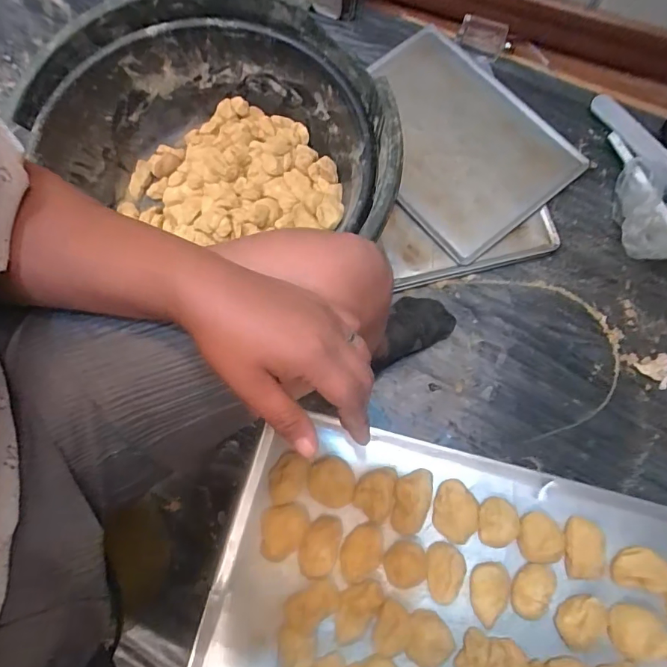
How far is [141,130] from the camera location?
891 millimetres

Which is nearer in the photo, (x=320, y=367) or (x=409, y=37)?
(x=320, y=367)

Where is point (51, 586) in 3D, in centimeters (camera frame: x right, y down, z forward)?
(-18.0, 16.1, 28.6)

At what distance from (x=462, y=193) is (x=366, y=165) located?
0.720ft

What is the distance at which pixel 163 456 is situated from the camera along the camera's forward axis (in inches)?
13.76

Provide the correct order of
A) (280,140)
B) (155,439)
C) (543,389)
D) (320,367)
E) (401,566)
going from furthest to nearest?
(280,140)
(543,389)
(401,566)
(155,439)
(320,367)

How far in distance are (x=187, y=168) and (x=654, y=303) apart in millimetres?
886

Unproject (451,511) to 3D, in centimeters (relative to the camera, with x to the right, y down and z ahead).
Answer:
(11.0, 16.7, 42.1)

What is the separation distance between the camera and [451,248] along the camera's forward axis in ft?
2.73

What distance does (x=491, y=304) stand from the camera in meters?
0.82

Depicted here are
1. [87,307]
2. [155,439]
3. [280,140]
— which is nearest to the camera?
[87,307]

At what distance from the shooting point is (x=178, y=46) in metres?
0.83

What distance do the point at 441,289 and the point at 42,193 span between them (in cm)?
65.7

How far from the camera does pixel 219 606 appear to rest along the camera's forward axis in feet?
1.38

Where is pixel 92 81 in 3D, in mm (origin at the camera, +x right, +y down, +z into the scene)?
(-432, -450, 804)

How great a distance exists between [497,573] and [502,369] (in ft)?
1.44

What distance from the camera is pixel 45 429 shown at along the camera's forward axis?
310mm

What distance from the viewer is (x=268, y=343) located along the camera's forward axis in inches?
10.11

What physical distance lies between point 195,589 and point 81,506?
495 mm

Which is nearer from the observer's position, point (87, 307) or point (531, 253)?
point (87, 307)

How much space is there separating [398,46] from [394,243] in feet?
1.49

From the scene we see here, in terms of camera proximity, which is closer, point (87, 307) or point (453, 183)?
point (87, 307)

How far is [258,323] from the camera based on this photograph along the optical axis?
10.29 inches
